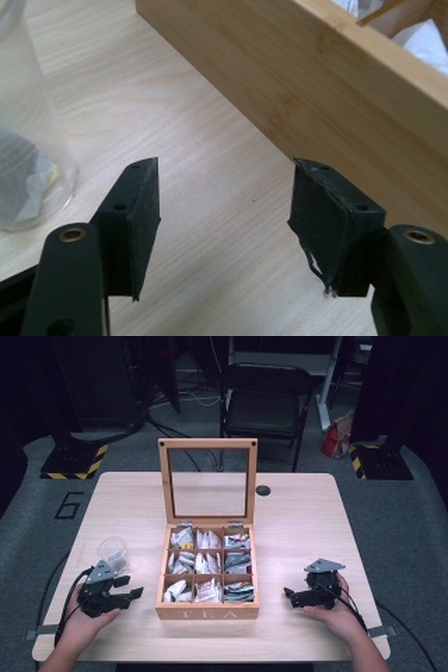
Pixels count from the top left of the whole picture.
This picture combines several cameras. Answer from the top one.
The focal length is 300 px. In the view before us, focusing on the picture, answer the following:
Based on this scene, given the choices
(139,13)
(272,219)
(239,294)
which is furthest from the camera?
(139,13)

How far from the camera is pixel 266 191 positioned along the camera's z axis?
15.8 cm

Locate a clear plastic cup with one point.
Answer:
(10, 91)

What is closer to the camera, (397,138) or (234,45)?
(397,138)

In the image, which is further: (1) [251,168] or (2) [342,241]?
(1) [251,168]

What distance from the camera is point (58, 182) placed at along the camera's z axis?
0.418 feet

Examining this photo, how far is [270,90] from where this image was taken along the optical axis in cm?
15.2

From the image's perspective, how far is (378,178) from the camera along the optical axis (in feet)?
0.433

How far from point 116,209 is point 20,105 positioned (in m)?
0.054

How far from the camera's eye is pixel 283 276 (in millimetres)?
137

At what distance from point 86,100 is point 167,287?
11.6 centimetres

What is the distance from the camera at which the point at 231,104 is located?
0.605ft

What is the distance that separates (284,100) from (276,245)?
6.9 centimetres

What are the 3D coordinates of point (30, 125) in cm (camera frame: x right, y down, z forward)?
(-6.8, -1.5, 10.0)

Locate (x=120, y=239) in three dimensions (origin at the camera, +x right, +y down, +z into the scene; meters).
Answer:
(-0.024, 0.017, 0.070)

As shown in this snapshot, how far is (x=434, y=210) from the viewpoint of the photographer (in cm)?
12.0

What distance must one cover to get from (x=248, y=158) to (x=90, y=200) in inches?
3.30

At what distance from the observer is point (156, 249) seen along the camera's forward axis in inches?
5.29
